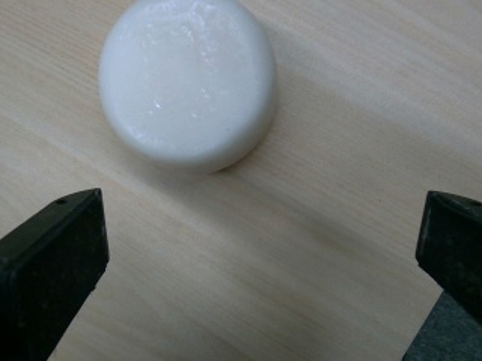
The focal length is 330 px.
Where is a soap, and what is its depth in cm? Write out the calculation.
Location: (187, 83)
Endpoints: (98, 91), (277, 91)
Size in pixels = 277 - 98 = 179 px
Physical size ≈ 6.4 cm
Depth = focal length · physical size / size in pixels = 330 · 6.4 / 179 = 11.8 cm
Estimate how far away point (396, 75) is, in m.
0.136
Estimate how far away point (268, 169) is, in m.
0.144
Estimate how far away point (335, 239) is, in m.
0.141
